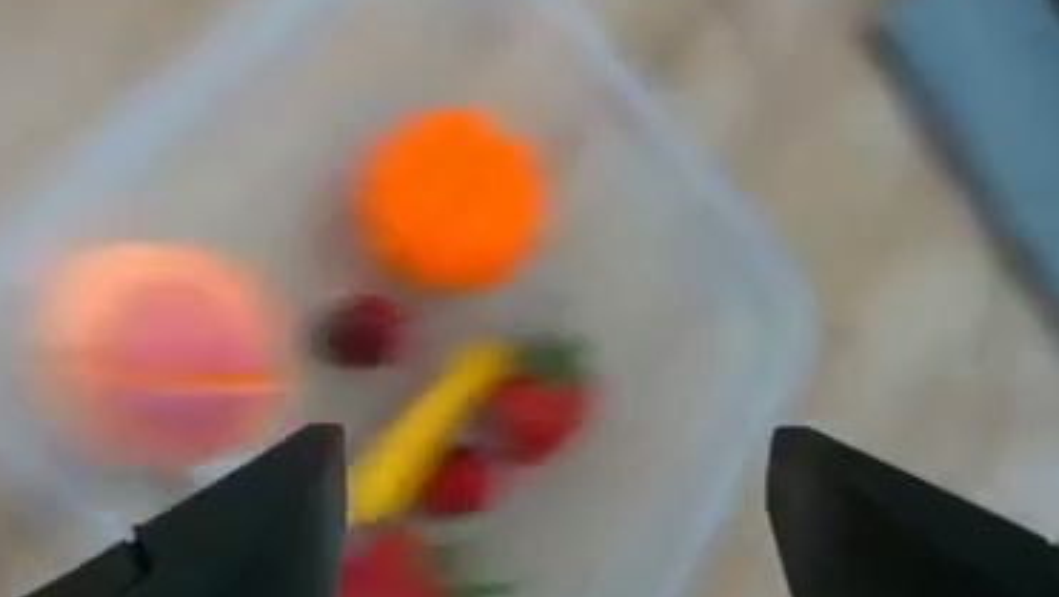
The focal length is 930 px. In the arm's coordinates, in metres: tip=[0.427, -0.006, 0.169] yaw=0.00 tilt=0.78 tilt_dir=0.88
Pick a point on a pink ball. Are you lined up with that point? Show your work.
Pink ball: pixel (158, 355)
Going straight down, the gripper lands at: (193, 491)
Gap right in the picture: about -0.022 m
Gap up in the picture: about 0.026 m
Picture right, in the arm's axes = (cos(yaw), sin(yaw)) = (cos(0.00), sin(0.00)) = (1.000, 0.000)
Picture up, in the arm's axes = (-sin(yaw), cos(yaw)) = (0.000, 1.000)
Move = gap right * picture right + gap up * picture up = -0.022 * (1.000, 0.000) + 0.026 * (0.000, 1.000) = (-0.022, 0.026) m
New position = tip + move = (0.427, -0.006) + (-0.022, 0.026) = (0.405, 0.020) m
Length of the move = sqrt((-0.022)^2 + 0.026^2) = 0.034 m
Lined up (within 0.02 m)? 0.034 >= 0.02, so no
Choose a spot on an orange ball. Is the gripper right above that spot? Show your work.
Orange ball: pixel (446, 195)
Going straight down, the gripper lands at: (193, 491)
Gap right in the picture: about 0.049 m
Gap up in the picture: about 0.076 m
Picture right, in the arm's axes = (cos(yaw), sin(yaw)) = (cos(0.00), sin(0.00)) = (1.000, 0.000)
Picture up, in the arm's axes = (-sin(yaw), cos(yaw)) = (0.000, 1.000)
Move = gap right * picture right + gap up * picture up = 0.049 * (1.000, 0.000) + 0.076 * (0.000, 1.000) = (0.049, 0.076) m
New position = tip + move = (0.427, -0.006) + (0.049, 0.076) = (0.476, 0.070) m
Length of the move = sqrt(0.049^2 + 0.076^2) = 0.090 m
Lined up (within 0.02 m)? 0.090 >= 0.02, so no
